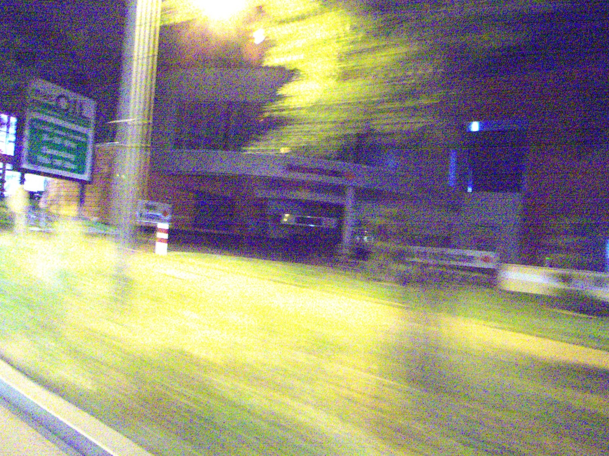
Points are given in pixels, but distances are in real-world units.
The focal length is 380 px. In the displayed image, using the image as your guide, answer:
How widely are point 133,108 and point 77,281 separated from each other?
2.86 m

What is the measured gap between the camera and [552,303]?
9.56 m

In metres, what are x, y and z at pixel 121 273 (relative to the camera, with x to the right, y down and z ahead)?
(-2.30, 0.56, 4.70)

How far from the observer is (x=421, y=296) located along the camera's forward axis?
2768mm

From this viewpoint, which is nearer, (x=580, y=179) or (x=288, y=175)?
(x=288, y=175)

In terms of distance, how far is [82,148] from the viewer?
2199 centimetres

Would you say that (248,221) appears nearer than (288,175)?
No

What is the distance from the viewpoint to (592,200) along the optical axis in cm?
3218

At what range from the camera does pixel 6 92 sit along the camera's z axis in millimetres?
14087

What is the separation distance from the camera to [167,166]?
85.2ft

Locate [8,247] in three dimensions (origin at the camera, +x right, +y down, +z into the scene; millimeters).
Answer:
(-6216, 406, 7839)

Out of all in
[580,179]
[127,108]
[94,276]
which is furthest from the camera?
[580,179]

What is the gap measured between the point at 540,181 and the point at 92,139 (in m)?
35.7

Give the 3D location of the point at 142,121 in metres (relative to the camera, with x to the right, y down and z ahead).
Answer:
(-2.02, -1.29, 4.71)

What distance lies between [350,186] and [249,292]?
18.5m

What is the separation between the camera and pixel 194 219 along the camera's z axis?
3063cm

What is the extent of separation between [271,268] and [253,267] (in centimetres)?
82

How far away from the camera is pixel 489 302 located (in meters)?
9.36

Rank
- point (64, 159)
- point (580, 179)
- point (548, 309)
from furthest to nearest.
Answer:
point (580, 179) > point (64, 159) > point (548, 309)

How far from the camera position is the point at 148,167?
2632cm

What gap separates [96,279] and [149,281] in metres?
1.40

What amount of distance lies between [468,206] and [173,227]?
27214 millimetres

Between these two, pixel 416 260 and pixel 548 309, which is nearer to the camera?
pixel 416 260
